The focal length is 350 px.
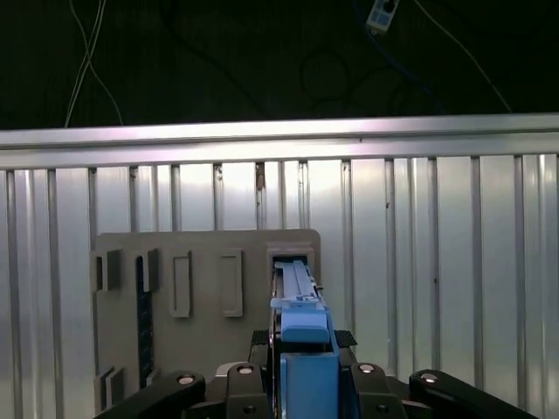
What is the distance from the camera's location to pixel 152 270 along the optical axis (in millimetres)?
300

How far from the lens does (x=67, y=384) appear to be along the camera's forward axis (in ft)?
1.072

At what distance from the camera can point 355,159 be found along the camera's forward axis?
321mm

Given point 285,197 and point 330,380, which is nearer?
point 330,380

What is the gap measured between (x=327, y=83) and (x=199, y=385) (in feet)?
3.773

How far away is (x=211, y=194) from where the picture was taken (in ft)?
1.057

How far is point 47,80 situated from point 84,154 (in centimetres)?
110.0

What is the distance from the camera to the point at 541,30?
43.55 inches

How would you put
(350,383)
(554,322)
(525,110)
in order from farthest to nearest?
(525,110) → (554,322) → (350,383)

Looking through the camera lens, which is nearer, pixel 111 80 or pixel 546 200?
pixel 546 200

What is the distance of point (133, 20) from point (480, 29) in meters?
1.145

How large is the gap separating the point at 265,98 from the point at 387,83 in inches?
15.74

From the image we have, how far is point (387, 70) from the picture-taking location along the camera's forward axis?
1.126 metres

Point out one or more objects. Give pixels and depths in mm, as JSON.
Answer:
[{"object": "holder", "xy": [200, 253], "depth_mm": 314}]

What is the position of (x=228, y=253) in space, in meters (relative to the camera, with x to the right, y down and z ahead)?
(-0.043, 0.035, 0.305)

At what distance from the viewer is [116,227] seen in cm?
32.5

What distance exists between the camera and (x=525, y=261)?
0.315 m

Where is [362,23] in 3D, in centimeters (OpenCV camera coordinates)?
(28.0, -62.3, 112.5)
